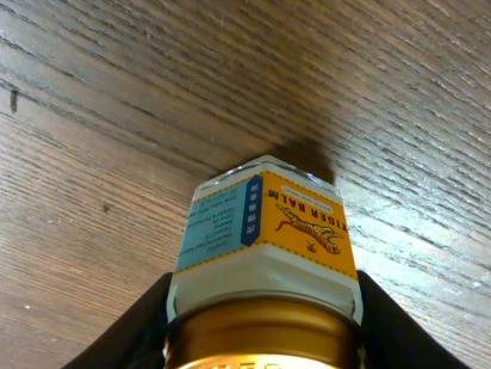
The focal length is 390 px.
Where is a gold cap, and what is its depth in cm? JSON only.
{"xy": [260, 332], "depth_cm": 6.8}
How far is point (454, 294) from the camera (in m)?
0.131
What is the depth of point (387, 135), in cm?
9.7
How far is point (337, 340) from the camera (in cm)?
7.1
